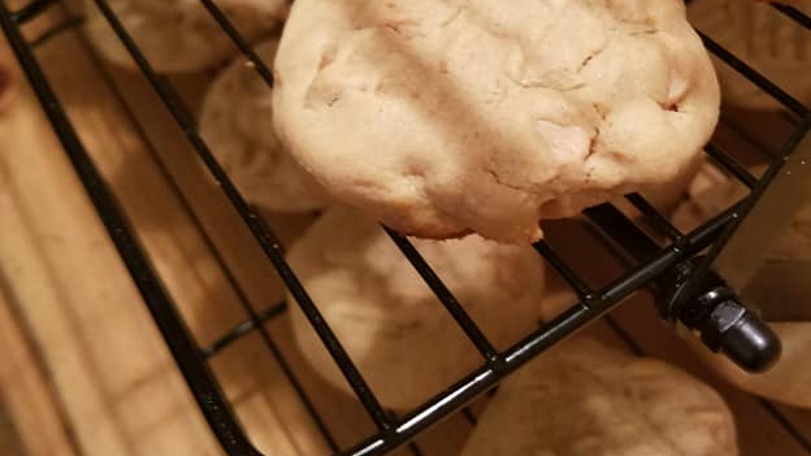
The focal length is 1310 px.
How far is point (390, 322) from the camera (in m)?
0.269
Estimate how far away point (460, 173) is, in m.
0.193
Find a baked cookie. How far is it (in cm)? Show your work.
Pixel: (488, 76)
Opposite edges: (277, 83), (710, 72)
Apparent span = √((710 − 277)² + (83 − 72)²) = 433 px
True span ≈ 6.8 cm
Distance from the camera = focal length × true span / apparent span = 1310 × 6.8 / 433 = 20.6 cm
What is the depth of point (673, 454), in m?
0.254
